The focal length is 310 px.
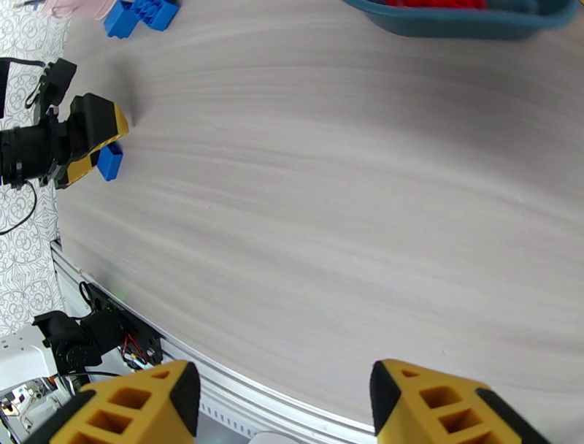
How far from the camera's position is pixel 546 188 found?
142 mm

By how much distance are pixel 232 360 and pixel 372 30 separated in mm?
329

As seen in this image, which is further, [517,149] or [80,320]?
[80,320]

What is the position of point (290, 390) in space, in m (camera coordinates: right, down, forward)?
(0.002, 0.165, 0.277)

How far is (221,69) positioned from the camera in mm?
231

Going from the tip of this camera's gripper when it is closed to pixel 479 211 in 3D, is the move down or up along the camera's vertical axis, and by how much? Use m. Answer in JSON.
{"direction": "up", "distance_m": 0.058}

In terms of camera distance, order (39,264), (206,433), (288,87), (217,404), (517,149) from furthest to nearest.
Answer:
1. (39,264)
2. (206,433)
3. (217,404)
4. (288,87)
5. (517,149)

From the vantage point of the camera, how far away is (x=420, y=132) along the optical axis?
177mm

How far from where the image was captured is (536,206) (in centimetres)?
14.8

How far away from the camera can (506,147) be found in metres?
0.151

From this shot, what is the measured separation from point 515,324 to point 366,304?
12.2 cm

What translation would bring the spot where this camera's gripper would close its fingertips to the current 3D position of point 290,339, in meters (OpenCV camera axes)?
(-0.002, 0.053, 0.171)

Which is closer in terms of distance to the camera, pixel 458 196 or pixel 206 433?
pixel 458 196

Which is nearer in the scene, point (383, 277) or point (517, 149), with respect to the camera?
point (517, 149)

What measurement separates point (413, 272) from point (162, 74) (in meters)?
0.290

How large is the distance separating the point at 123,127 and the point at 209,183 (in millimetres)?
119

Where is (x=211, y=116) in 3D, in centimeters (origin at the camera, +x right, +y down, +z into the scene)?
(-6.7, -9.2, 24.6)

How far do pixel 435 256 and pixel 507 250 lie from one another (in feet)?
0.176

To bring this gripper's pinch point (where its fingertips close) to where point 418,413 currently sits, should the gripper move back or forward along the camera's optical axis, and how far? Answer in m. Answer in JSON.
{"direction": "back", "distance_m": 0.034}

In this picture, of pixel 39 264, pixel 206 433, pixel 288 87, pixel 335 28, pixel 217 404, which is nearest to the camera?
pixel 335 28

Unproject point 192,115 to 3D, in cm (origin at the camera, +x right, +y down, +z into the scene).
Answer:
(-8.7, -9.8, 25.6)

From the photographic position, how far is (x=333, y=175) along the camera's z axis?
210 millimetres

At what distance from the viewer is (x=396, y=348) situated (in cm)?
21.7

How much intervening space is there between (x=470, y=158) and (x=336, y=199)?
0.098 metres

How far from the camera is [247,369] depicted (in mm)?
298

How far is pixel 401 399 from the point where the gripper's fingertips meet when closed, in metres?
0.037

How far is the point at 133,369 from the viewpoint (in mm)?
435
